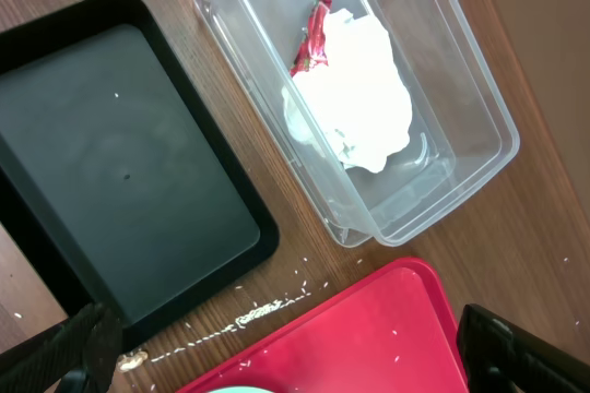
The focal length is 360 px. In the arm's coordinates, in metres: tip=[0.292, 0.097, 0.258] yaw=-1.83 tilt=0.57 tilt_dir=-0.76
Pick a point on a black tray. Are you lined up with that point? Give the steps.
Black tray: at (81, 135)
Where the gripper would land: (206, 240)
Gap right in the picture ~ -0.114 m
Gap up in the picture ~ 0.096 m
Picture right, in the arm's axes = (cos(yaw), sin(yaw)) = (cos(-1.83), sin(-1.83)) = (-0.256, -0.967)
Picture up, in the arm's axes = (-sin(yaw), cos(yaw)) = (0.967, -0.256)
Move = gap right * picture right + gap up * picture up = -0.114 * (-0.256, -0.967) + 0.096 * (0.967, -0.256) = (0.122, 0.086) m
New position = tip + move = (0.292, 0.097) + (0.122, 0.086) = (0.414, 0.183) m
Length of the move = sqrt(0.122**2 + 0.086**2) = 0.149 m
Lined up (within 0.02 m)? 0.149 >= 0.02, so no
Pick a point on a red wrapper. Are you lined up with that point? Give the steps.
Red wrapper: at (311, 56)
Where the gripper would land: (206, 240)
Gap right in the picture ~ 0.098 m
Gap up in the picture ~ 0.188 m
Picture right, in the arm's axes = (cos(yaw), sin(yaw)) = (cos(-1.83), sin(-1.83)) = (-0.256, -0.967)
Picture up, in the arm's axes = (-sin(yaw), cos(yaw)) = (0.967, -0.256)
Move = gap right * picture right + gap up * picture up = 0.098 * (-0.256, -0.967) + 0.188 * (0.967, -0.256) = (0.157, -0.143) m
New position = tip + move = (0.292, 0.097) + (0.157, -0.143) = (0.449, -0.046) m
Length of the move = sqrt(0.157**2 + (-0.143)**2) = 0.212 m
Lined up (within 0.02 m)? 0.212 >= 0.02, so no
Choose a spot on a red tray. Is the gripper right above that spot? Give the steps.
Red tray: at (372, 343)
Where the gripper would land: (206, 240)
Gap right in the picture ~ 0.188 m
Gap up in the picture ~ -0.120 m
Picture right, in the arm's axes = (cos(yaw), sin(yaw)) = (cos(-1.83), sin(-1.83)) = (-0.256, -0.967)
Picture up, in the arm's axes = (-sin(yaw), cos(yaw)) = (0.967, -0.256)
Move = gap right * picture right + gap up * picture up = 0.188 * (-0.256, -0.967) + (-0.120) * (0.967, -0.256) = (-0.164, -0.151) m
New position = tip + move = (0.292, 0.097) + (-0.164, -0.151) = (0.128, -0.054) m
Length of the move = sqrt((-0.164)**2 + (-0.151)**2) = 0.223 m
Lined up (within 0.02 m)? 0.223 >= 0.02, so no
